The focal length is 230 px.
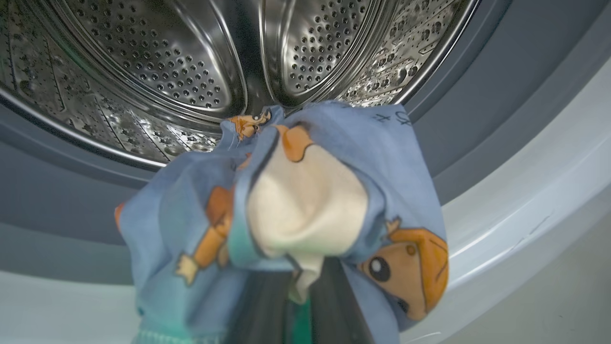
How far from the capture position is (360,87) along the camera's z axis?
376 millimetres

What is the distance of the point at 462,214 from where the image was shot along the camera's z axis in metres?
0.148

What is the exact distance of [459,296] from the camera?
194mm

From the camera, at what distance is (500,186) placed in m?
0.140

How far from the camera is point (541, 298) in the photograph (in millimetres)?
442

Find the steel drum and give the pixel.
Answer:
(158, 61)

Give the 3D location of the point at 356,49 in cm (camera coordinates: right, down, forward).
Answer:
(8.8, -19.6, 39.9)

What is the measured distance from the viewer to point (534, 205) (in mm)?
151

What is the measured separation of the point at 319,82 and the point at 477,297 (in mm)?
371

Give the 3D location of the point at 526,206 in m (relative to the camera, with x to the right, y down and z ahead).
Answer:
(0.148, 0.027, 0.152)

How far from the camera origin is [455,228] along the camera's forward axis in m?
0.156

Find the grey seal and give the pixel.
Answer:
(57, 191)

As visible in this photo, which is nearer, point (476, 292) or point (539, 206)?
point (539, 206)

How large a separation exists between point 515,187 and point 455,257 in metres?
0.062

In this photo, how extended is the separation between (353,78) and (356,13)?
9.9 cm

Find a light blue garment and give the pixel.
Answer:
(306, 200)

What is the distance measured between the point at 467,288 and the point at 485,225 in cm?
6.5

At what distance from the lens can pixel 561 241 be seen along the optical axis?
19.2cm

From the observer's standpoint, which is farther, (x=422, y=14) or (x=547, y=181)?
(x=422, y=14)
